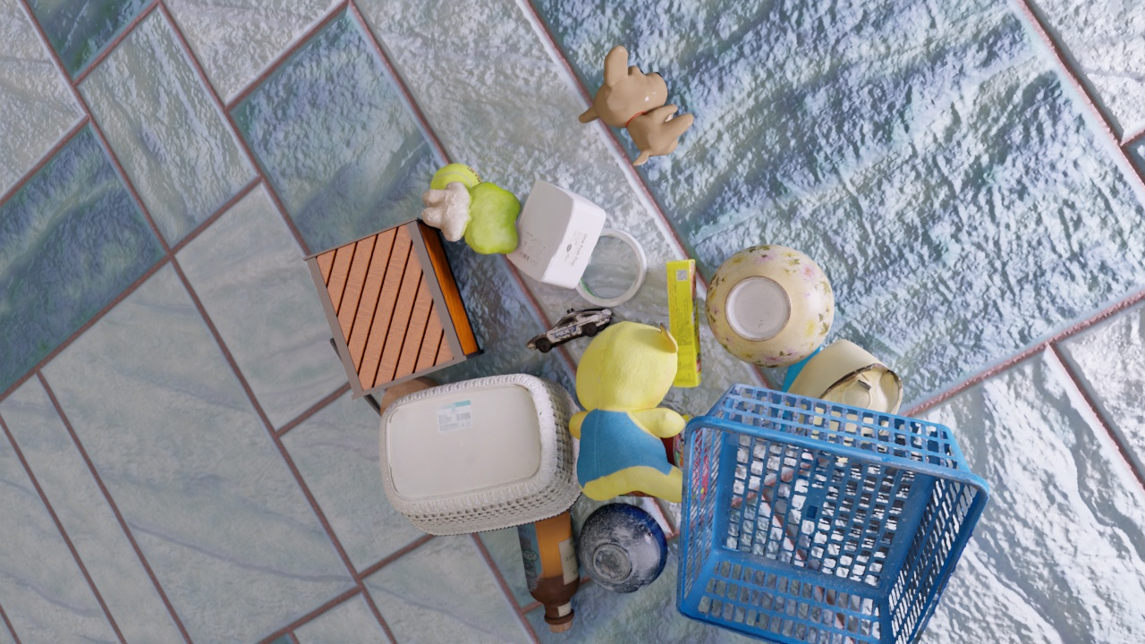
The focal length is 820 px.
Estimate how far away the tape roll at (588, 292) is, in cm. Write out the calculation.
Endpoints: (631, 234), (597, 306)
Actual span ≈ 9.6 cm
Span in pixels = √((631 - 597)² + (306 - 234)²) = 80 px
Depth = focal length · actual span / span in pixels = 820 · 9.6 / 80 = 98.4 cm
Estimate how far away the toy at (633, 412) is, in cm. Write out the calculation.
Endpoints: (628, 321), (623, 495)
Actual span ≈ 19.6 cm
Span in pixels = √((628 - 623)² + (495 - 321)²) = 174 px
Depth = focal length · actual span / span in pixels = 820 · 19.6 / 174 = 92.4 cm
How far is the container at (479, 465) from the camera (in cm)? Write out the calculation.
Endpoints: (379, 454), (576, 454)
Actual span ≈ 23.6 cm
Span in pixels = 576 - 379 = 197 px
Depth = focal length · actual span / span in pixels = 820 · 23.6 / 197 = 98.2 cm
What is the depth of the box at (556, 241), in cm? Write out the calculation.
Endpoints: (575, 193), (538, 281)
Actual span ≈ 11.5 cm
Span in pixels = √((575 - 538)² + (281 - 193)²) = 95 px
Depth = focal length · actual span / span in pixels = 820 · 11.5 / 95 = 99.3 cm
